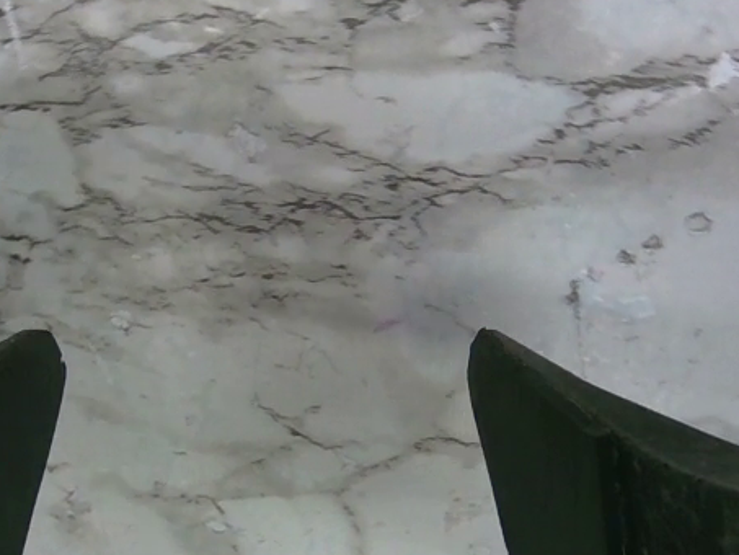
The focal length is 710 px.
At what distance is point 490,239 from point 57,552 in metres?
0.182

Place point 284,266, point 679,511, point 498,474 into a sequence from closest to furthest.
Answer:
point 679,511 → point 498,474 → point 284,266

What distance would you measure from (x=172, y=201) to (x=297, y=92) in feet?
0.161

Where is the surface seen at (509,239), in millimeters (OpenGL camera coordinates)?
(37, 11, -197)

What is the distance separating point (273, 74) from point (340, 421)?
103 mm

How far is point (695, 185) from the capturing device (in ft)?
0.621

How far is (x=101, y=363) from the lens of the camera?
218mm

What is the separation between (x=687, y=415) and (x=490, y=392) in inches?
3.66

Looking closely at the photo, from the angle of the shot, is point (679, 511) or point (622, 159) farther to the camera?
point (622, 159)

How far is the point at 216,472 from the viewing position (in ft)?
0.733

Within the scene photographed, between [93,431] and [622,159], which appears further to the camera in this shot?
[93,431]

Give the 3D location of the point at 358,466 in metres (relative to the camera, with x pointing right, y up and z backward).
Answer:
(-0.004, -0.057, -0.218)

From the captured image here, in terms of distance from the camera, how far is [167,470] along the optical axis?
22.5cm

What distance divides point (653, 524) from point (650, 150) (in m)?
0.130

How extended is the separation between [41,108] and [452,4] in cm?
12.2

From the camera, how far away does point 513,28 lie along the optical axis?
0.603 feet

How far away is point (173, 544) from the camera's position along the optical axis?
232 millimetres

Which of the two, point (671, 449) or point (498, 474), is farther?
point (498, 474)

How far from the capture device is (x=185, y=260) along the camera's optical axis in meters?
0.207

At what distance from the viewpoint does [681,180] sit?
0.621 feet

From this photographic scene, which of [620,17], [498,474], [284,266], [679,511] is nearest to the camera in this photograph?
[679,511]

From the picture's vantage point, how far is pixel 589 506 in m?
0.095

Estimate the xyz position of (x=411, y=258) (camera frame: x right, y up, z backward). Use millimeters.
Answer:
(11, 5, -201)
